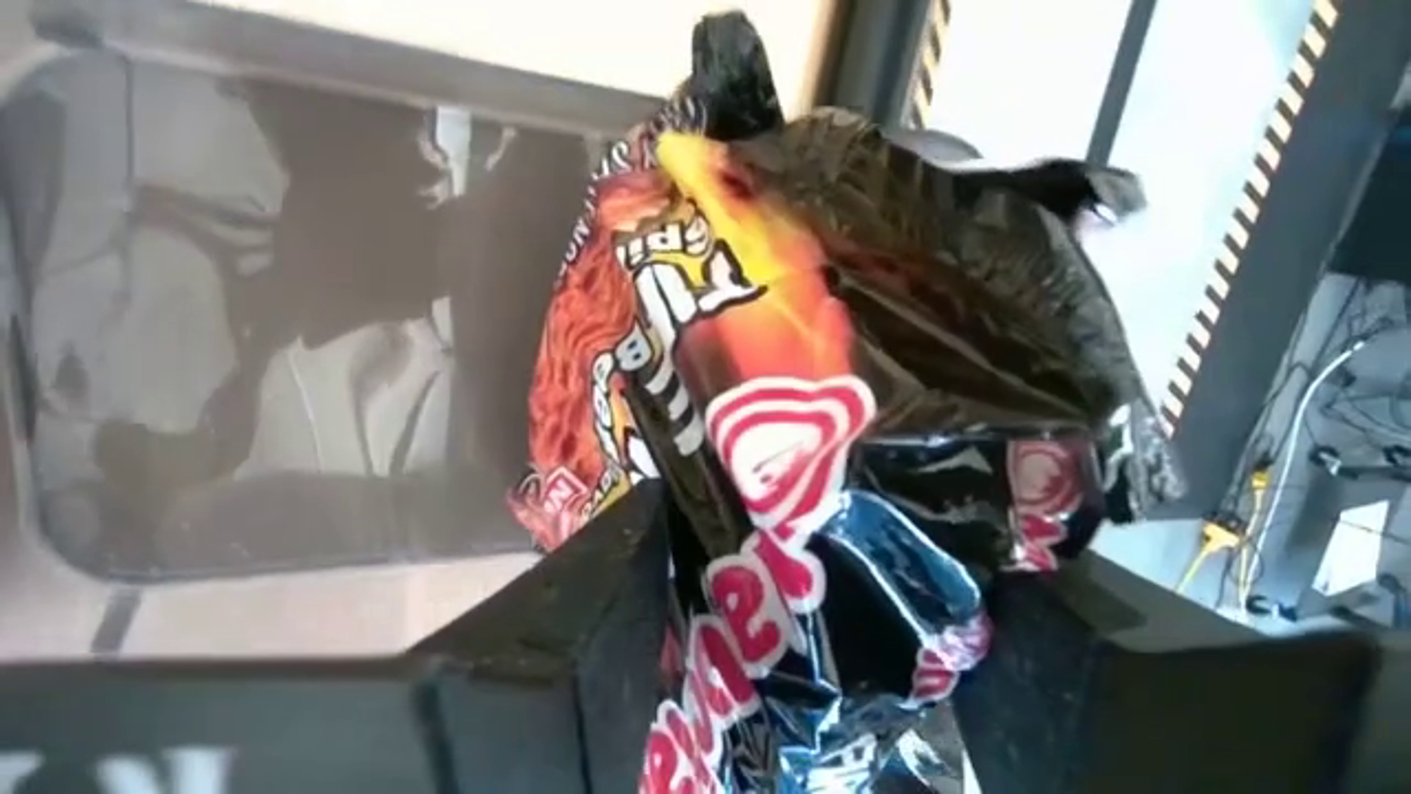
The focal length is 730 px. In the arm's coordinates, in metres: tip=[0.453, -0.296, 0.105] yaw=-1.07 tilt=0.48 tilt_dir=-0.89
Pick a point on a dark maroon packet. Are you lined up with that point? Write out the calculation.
Dark maroon packet: pixel (838, 420)
Going straight down, the gripper lands at: (566, 366)
Offset right in the picture ≈ -0.008 m, ignoring height (the point only appears right of the landing spot because of the viewpoint)
Offset up in the picture ≈ 0.024 m, ignoring height (the point only appears below the landing spot because of the viewpoint)
Picture right, in the arm's axes = (cos(yaw), sin(yaw)) = (cos(-1.07), sin(-1.07)) = (0.480, -0.877)
Picture up, in the arm's axes = (-sin(yaw), cos(yaw)) = (0.877, 0.480)
Move = offset right * picture right + offset up * picture up = -0.008 * (0.480, -0.877) + 0.024 * (0.877, 0.480) = (0.017, 0.019) m
Target = tip + move = (0.453, -0.296) + (0.017, 0.019) = (0.470, -0.277) m
Distance to move = sqrt(0.017^2 + 0.019^2) = 0.025 m
Lined up (within 0.02 m)? 0.025 >= 0.02, so no
